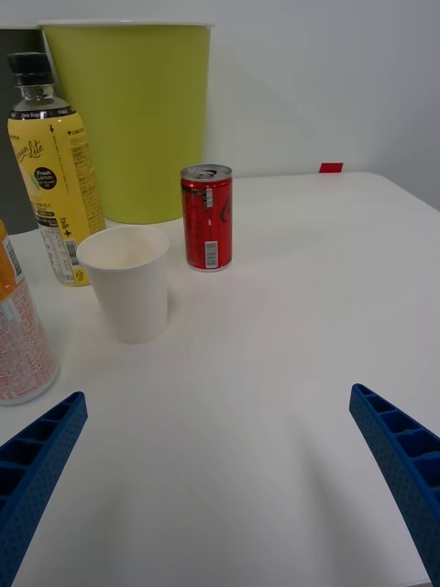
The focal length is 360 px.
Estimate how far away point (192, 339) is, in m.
0.31
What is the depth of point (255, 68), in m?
0.56
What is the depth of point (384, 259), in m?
0.41
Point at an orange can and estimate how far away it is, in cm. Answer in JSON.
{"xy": [21, 321], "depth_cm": 22.8}
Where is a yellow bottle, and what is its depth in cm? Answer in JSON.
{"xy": [50, 173], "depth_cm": 31.0}
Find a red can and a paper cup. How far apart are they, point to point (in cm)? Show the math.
Red can: pixel (207, 216), depth ≈ 35.7 cm
Paper cup: pixel (127, 280), depth ≈ 26.3 cm
Gap in the image plane ≈ 8.6 cm
Depth gap = 35.7 - 26.3 = 9.4 cm
Distance = sqrt(gap in the image plane^2 + depth gap^2) = sqrt(8.6^2 + 9.4^2) = 12.7 cm
